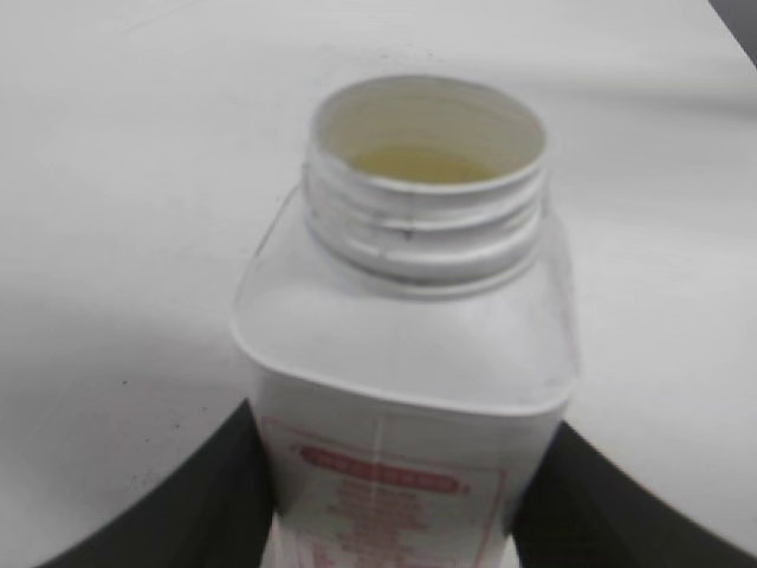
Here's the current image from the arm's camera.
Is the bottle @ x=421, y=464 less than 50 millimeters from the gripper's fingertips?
yes
